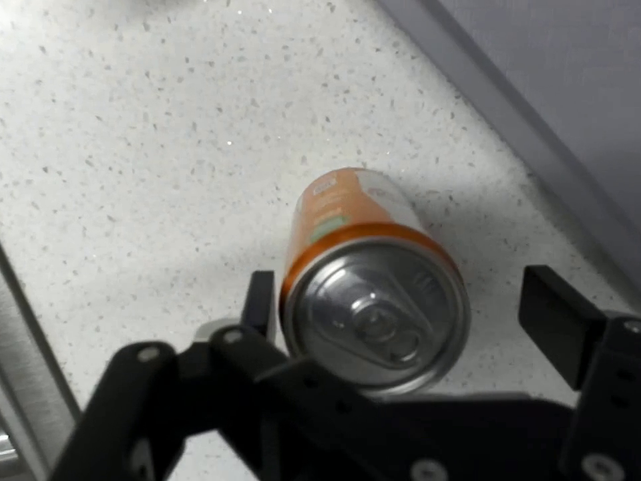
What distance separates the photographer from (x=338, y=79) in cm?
21.7

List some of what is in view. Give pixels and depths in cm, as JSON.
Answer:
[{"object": "orange can", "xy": [372, 321], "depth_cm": 13.7}]

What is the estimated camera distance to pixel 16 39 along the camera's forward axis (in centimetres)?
20.9

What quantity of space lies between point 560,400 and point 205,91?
0.246 metres

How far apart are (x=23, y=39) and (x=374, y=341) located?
19.9cm

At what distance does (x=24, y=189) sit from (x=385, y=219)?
184mm

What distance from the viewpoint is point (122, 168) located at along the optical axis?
8.98 inches

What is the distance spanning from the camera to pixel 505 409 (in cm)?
9.1

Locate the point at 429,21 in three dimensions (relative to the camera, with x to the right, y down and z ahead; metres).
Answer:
(0.043, -0.087, 0.194)

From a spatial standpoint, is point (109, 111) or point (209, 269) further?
point (209, 269)

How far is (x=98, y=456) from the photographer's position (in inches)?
3.09

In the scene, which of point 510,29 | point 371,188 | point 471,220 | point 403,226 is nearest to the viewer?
point 403,226

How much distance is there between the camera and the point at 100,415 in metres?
0.088

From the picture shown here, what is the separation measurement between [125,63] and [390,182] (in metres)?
0.128

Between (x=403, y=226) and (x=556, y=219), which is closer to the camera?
(x=403, y=226)

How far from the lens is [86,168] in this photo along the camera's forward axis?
0.747ft

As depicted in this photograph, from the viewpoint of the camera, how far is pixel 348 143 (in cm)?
22.6

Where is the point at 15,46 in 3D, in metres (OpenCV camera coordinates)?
(-0.134, -0.085, 0.210)
